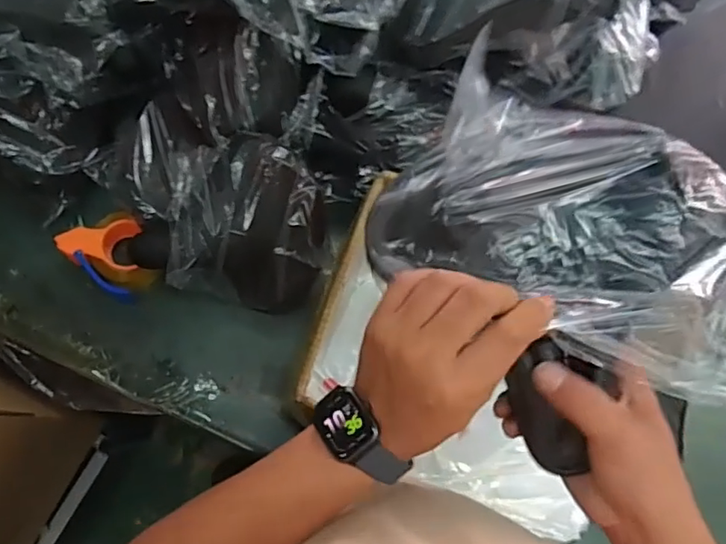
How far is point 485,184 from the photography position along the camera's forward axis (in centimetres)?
42.1

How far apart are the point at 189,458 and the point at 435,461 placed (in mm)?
882

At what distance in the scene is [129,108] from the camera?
2.605 feet

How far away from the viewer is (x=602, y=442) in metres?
0.398

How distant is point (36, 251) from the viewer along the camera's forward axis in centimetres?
78.3

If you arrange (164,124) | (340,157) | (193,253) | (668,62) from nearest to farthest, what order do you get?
(193,253) → (164,124) → (340,157) → (668,62)

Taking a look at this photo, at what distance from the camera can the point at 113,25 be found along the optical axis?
715 mm

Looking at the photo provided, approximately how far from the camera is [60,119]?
0.759 metres

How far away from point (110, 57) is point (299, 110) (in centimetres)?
25.8

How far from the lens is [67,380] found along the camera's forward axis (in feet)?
2.700

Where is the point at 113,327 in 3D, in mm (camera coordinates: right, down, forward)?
(-380, 84, 796)

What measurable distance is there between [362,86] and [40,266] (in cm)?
52.8

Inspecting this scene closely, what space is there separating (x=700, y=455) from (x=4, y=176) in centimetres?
110.5

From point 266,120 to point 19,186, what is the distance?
1.251 feet

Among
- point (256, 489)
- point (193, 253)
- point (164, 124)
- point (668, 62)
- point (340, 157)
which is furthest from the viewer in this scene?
point (668, 62)

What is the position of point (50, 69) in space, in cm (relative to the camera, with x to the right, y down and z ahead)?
(-42.7, -27.6, 72.8)

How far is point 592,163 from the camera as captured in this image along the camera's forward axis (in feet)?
1.403

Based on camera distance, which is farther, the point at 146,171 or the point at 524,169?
the point at 146,171

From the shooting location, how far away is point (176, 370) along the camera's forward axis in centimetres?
80.1

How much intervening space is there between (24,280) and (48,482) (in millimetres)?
349

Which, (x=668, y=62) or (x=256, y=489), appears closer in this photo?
(x=256, y=489)

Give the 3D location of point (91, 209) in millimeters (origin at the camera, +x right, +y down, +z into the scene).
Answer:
(-413, -95, 803)

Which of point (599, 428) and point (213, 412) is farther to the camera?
point (213, 412)
